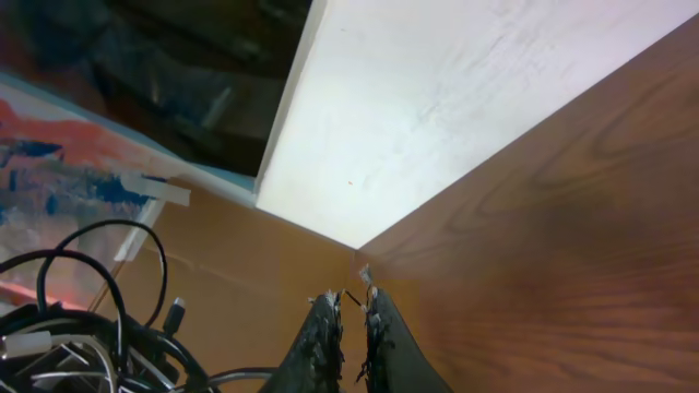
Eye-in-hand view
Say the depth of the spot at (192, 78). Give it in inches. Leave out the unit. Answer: 32.7
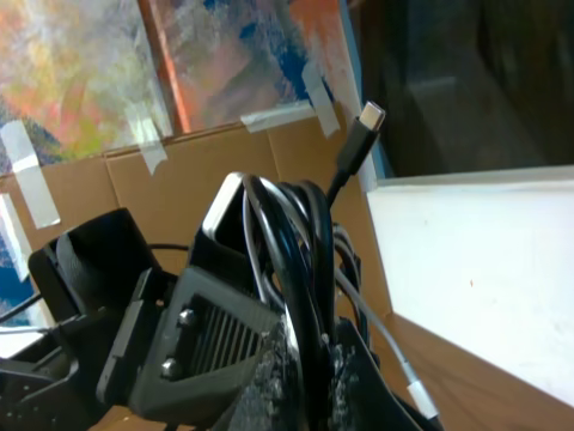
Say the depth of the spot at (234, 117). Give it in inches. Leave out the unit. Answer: 38.1
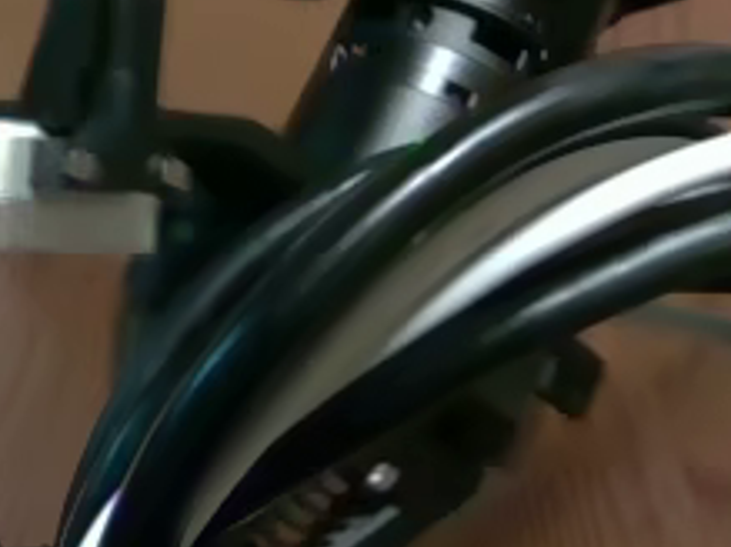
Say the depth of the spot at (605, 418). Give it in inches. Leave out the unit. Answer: 22.7
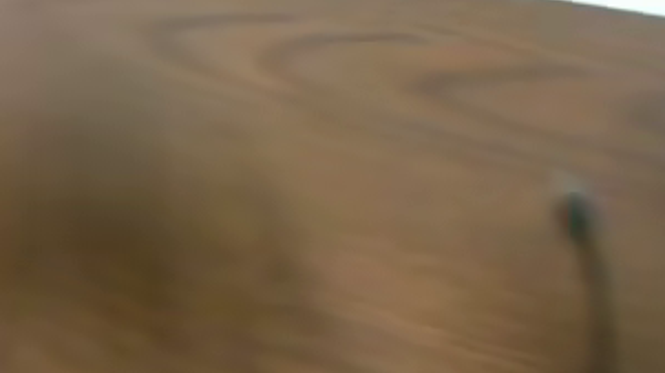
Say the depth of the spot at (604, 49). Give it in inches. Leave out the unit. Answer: 17.5
